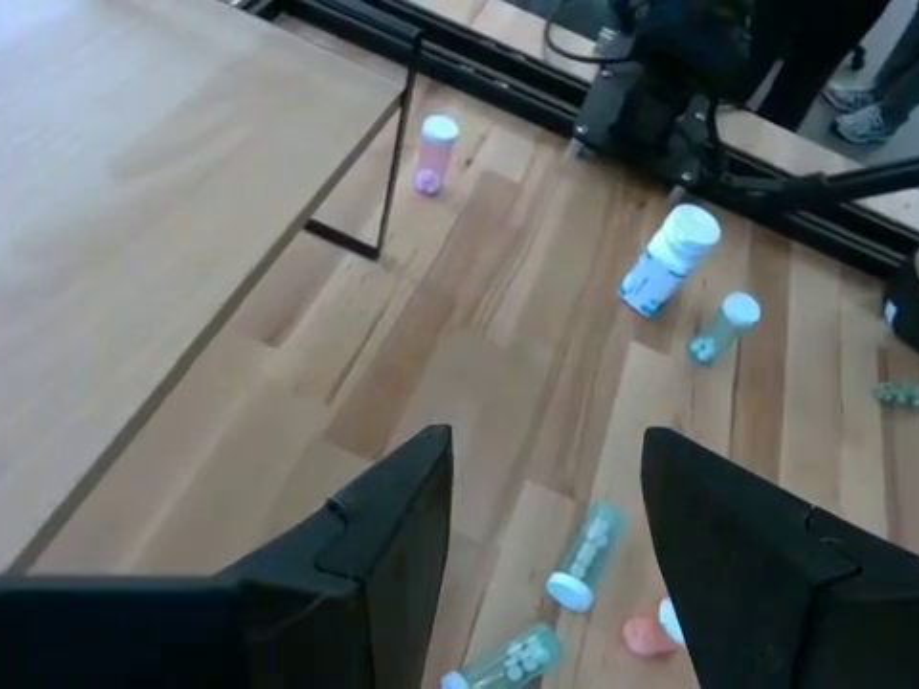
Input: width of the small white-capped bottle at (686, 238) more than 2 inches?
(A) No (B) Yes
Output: A
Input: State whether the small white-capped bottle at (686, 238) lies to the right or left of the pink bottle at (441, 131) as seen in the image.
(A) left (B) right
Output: B
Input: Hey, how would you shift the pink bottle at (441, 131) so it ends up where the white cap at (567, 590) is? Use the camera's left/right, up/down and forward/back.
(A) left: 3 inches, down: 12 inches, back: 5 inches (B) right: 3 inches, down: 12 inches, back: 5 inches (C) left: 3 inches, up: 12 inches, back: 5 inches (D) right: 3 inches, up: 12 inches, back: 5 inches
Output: B
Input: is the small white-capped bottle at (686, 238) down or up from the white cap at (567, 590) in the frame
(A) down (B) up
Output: B
